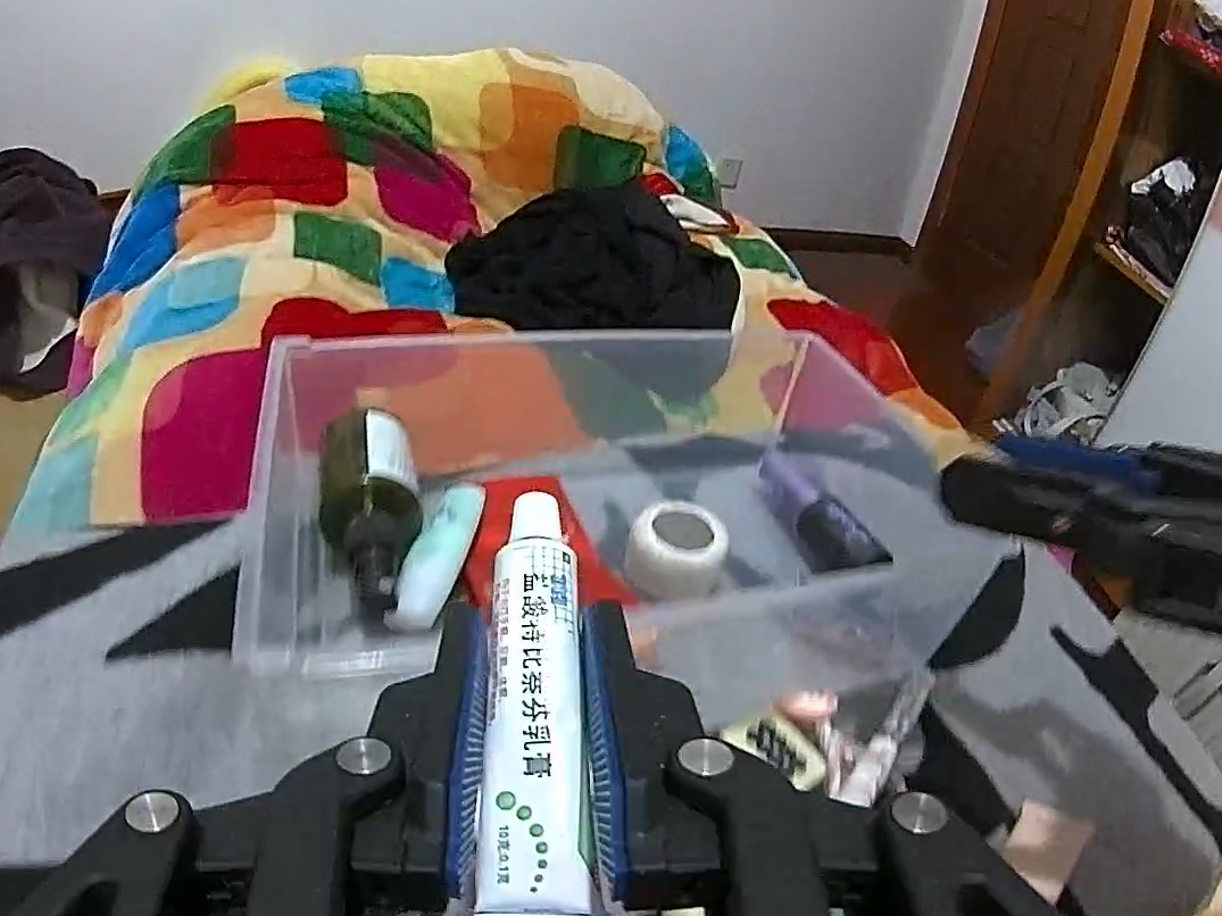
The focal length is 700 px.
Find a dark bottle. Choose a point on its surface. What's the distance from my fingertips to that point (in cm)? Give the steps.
Where the fingertips would meet: at (537, 629), depth ≈ 13.1 cm
Dark bottle: at (370, 516), depth ≈ 25.0 cm
Forward = object depth - fingertip depth = 25.0 - 13.1 = 11.9 cm
Right of the fingertips ≈ -6.1 cm
Down from the fingertips ≈ -0.9 cm
Distance = √(forward² + right² + down²) = √(11.9² + (-6.1)² + (-0.9)²) = 13.4 cm
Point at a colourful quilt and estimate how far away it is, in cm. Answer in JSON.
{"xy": [313, 203], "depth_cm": 69.7}
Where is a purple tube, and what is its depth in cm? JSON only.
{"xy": [812, 516], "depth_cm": 29.6}
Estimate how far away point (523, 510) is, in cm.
13.5
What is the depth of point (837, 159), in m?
2.039
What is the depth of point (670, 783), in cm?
7.3
